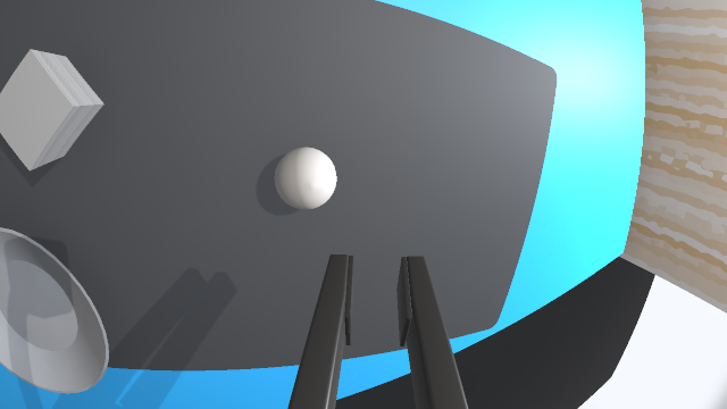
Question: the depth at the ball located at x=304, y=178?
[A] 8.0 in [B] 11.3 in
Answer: A

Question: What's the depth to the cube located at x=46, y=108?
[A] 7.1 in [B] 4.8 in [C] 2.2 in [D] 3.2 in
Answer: B

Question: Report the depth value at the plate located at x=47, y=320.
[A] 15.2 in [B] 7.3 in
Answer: B

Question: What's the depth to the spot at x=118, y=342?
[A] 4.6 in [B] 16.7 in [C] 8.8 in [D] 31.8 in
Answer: C

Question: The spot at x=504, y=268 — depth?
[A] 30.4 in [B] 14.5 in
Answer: B

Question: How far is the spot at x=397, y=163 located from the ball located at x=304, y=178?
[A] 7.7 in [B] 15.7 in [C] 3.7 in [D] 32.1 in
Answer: C

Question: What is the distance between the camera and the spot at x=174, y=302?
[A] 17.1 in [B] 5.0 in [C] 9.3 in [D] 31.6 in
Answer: C

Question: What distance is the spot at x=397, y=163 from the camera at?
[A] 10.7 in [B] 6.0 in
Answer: A

